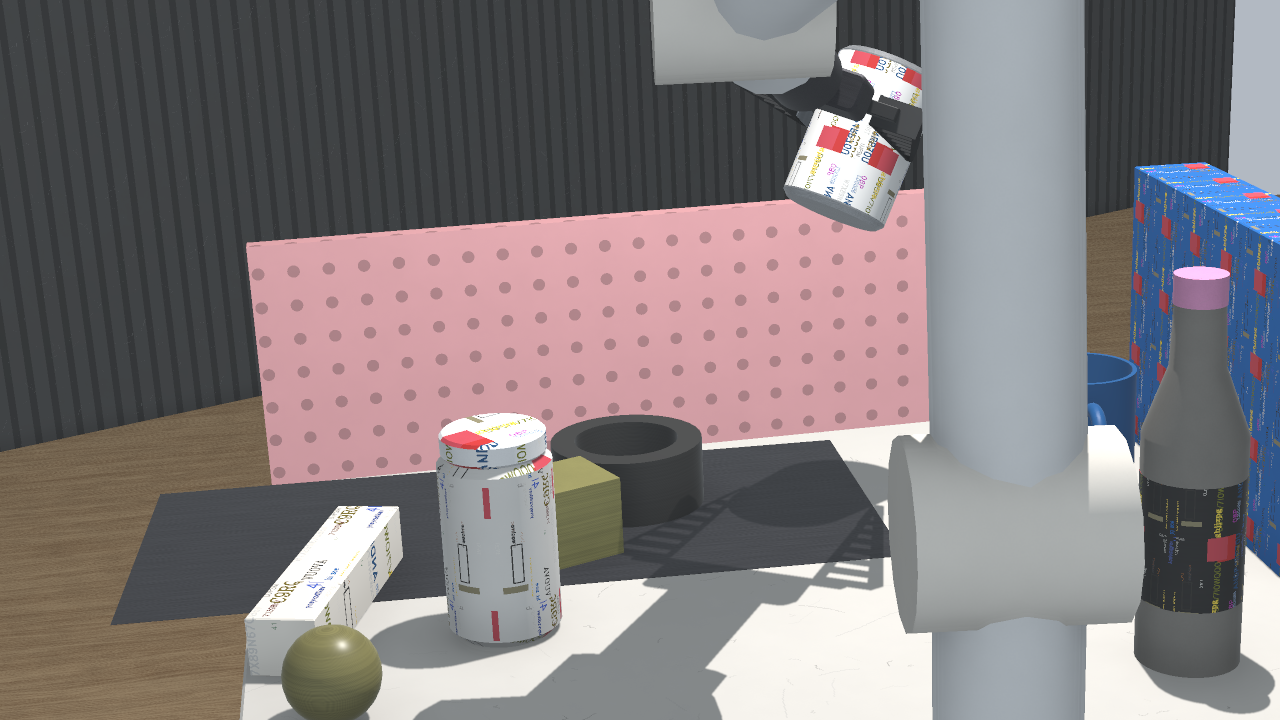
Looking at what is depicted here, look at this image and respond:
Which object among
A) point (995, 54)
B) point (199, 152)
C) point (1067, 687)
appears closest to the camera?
point (995, 54)

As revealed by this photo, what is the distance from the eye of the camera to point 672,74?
1.003 m

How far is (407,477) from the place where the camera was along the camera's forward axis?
4.798 ft

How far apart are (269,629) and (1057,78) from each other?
0.598 metres

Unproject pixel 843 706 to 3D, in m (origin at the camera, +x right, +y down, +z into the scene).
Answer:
(0.115, 0.196, 1.063)

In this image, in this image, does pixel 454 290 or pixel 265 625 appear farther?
pixel 454 290

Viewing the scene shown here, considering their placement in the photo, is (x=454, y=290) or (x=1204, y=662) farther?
(x=454, y=290)

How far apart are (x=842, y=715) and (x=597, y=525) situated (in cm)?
28.1

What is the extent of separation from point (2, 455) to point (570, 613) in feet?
11.013

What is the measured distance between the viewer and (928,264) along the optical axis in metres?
0.809

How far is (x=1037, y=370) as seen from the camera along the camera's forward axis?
0.784 meters

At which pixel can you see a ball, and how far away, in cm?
(331, 673), 104.1 cm

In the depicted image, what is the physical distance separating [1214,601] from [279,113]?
12.073 feet

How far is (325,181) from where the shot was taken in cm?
457.5

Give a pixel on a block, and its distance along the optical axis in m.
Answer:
(586, 512), 1.273 m

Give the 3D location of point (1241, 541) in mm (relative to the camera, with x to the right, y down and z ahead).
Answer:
(340, 103, 1064)

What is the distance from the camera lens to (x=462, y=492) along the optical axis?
1.128m

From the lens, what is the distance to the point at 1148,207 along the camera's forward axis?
139.6cm

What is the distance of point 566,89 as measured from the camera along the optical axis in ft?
16.050
